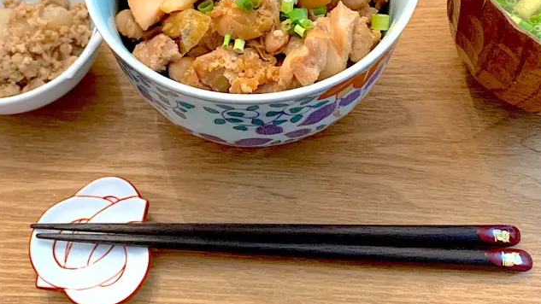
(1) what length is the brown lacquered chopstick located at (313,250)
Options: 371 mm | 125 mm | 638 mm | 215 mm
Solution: 215 mm
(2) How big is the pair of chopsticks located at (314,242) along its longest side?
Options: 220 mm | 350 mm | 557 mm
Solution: 220 mm
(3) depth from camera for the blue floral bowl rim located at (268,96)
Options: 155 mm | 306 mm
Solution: 306 mm
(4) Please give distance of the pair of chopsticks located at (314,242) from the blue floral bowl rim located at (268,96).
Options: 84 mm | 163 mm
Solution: 84 mm
